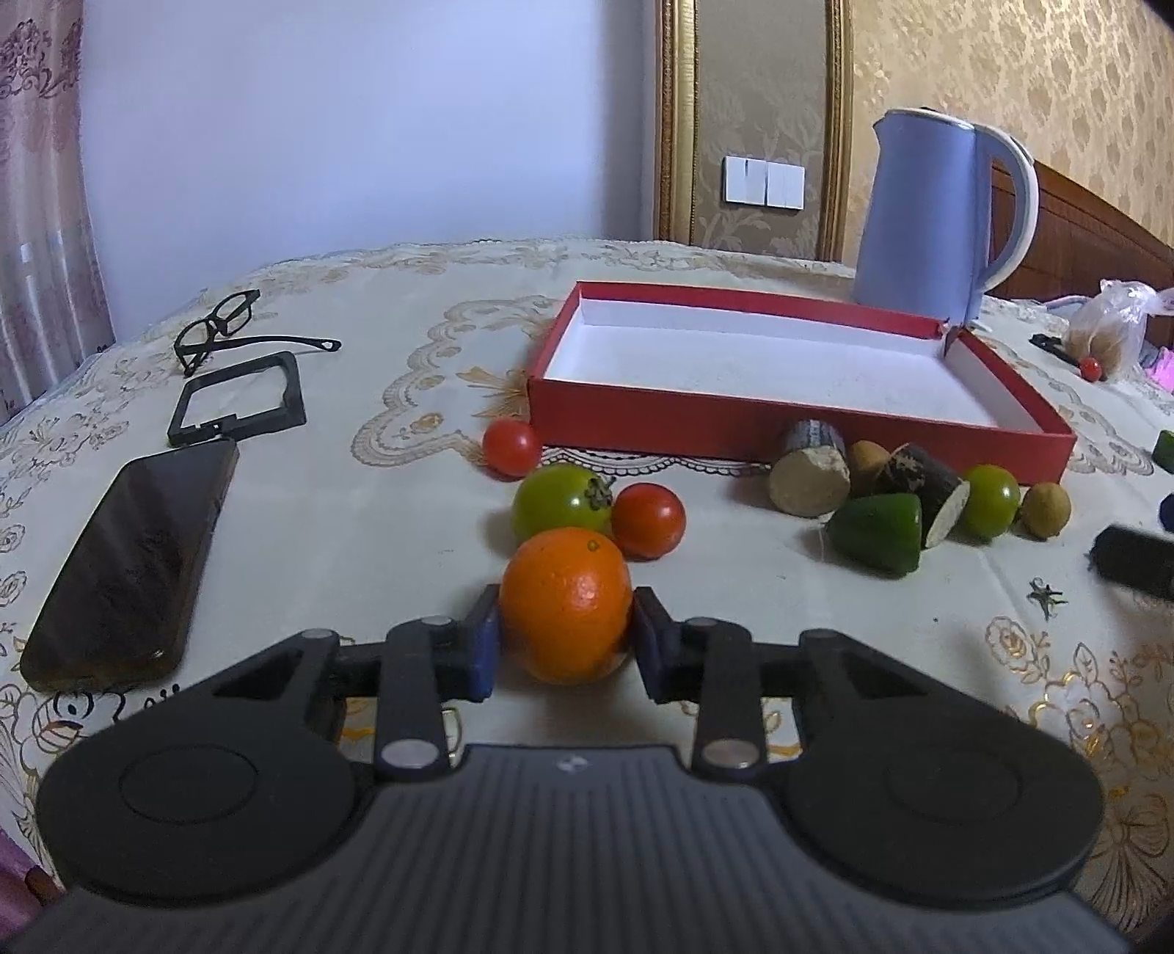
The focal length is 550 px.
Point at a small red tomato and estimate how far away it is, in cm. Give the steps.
Position in the image: (646, 511)
Edge pixels: (648, 483), (648, 558)
Size in pixels = 558 − 483 = 75 px
Actual size ≈ 2.7 cm
Distance = focal length × actual size ÷ size in pixels = 550 × 2.7 ÷ 75 = 19.8 cm
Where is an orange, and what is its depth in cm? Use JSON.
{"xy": [564, 597], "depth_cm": 12.8}
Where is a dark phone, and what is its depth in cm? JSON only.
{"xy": [156, 511], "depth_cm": 20.3}
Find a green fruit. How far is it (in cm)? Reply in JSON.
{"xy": [878, 531], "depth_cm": 18.1}
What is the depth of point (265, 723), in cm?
6.0
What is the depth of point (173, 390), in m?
0.34
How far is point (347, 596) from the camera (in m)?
0.18
